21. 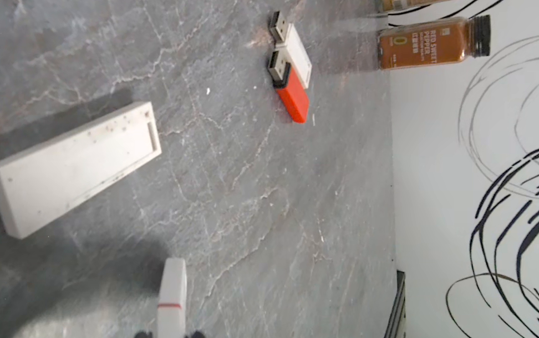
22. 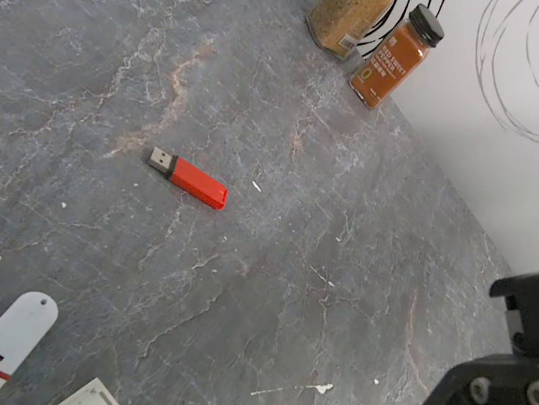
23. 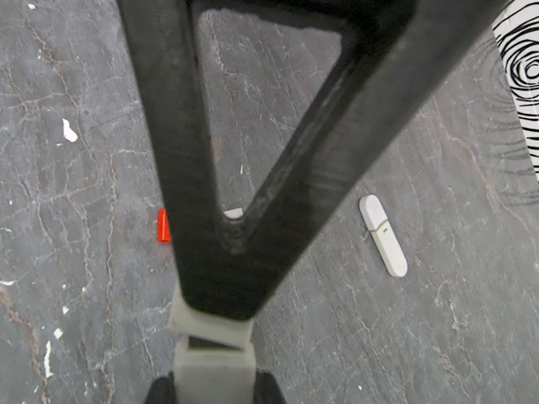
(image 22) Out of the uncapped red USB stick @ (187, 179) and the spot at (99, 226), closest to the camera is the spot at (99, 226).
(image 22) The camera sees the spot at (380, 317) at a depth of 0.39 m.
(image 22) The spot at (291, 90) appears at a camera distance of 0.49 m.
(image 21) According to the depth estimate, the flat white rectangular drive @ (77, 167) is 0.09 m from the camera.
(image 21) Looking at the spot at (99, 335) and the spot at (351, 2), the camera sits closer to the spot at (99, 335).
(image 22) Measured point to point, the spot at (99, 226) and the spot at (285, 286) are 0.13 m apart.
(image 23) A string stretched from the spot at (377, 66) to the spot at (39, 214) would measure 0.17 m.
